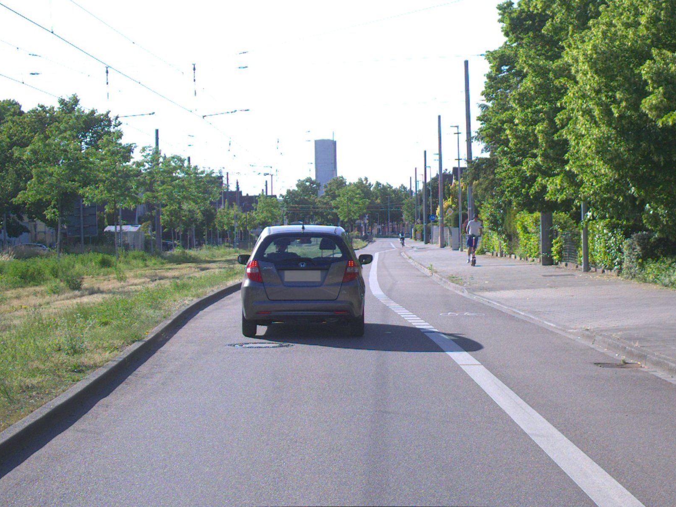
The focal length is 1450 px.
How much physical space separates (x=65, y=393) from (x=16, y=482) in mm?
3540

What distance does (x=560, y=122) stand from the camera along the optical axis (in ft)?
118

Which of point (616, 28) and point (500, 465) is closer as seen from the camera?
point (500, 465)

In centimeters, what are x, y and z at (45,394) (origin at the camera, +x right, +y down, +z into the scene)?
(-239, 115, 1185)

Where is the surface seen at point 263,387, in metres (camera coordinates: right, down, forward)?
(-0.70, 1.24, 13.54)

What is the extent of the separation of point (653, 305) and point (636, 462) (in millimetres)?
17136

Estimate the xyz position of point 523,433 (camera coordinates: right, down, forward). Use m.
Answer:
(1.37, 1.32, 10.70)

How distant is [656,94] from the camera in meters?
29.0

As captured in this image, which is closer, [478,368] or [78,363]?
[78,363]

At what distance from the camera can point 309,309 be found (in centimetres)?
1850

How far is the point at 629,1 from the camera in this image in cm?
3136

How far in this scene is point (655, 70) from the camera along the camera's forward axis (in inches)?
1096

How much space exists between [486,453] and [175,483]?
2259mm

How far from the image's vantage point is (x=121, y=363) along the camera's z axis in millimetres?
14576

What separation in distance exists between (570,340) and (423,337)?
196 centimetres

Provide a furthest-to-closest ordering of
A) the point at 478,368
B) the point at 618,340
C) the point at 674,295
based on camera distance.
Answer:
the point at 674,295, the point at 618,340, the point at 478,368

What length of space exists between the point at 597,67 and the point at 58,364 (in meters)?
18.1

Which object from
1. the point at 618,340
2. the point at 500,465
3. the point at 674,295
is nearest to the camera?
the point at 500,465

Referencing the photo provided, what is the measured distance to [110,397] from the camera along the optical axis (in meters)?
12.7

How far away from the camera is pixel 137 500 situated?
7.99 metres

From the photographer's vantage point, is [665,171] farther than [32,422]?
Yes

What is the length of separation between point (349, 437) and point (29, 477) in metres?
2.56

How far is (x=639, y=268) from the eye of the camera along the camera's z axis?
1401 inches
